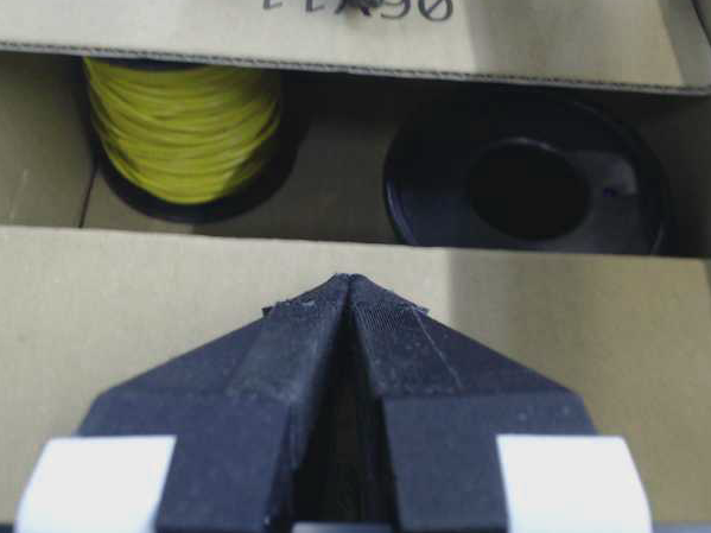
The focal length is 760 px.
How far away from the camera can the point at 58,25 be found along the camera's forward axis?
0.681 ft

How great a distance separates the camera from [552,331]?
17.6cm

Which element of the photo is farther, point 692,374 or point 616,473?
point 692,374

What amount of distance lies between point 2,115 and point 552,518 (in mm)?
209

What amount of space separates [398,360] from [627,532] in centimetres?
3.9

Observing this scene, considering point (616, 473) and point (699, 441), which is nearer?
point (616, 473)

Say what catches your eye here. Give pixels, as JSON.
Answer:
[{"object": "yellow-wound spool", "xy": [185, 119]}]

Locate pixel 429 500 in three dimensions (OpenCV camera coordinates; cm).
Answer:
(0.6, 2.0, 6.5)

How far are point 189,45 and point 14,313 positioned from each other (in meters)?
0.088

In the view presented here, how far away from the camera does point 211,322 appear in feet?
0.562

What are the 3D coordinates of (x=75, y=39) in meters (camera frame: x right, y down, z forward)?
(-0.077, -0.062, 0.206)

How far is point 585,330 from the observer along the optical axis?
177 millimetres

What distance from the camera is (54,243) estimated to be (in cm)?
17.9

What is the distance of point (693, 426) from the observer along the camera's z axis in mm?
166

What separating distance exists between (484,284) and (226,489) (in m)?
0.125

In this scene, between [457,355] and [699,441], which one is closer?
[457,355]

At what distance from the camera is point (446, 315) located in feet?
0.578

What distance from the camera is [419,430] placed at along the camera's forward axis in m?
0.072
